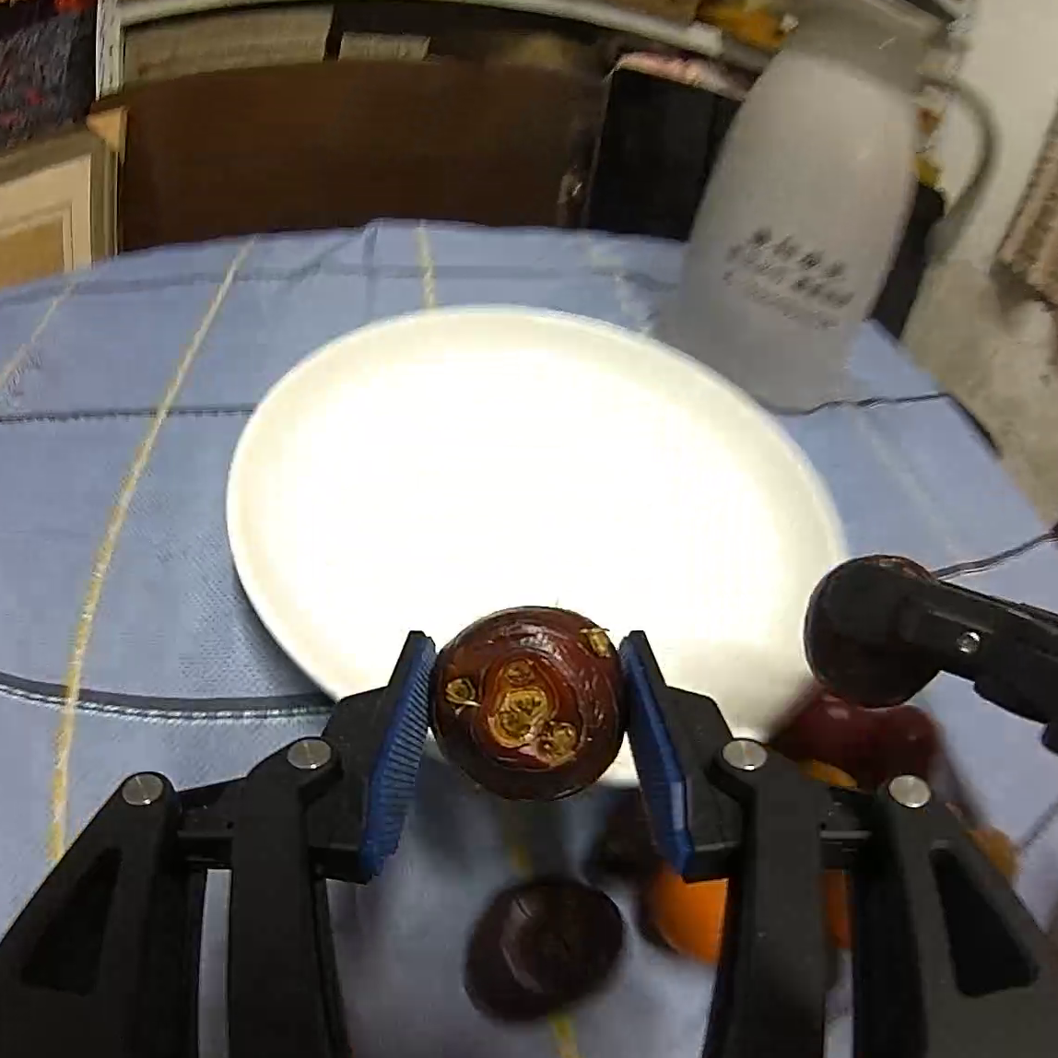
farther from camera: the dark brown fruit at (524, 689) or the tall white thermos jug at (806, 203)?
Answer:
The tall white thermos jug
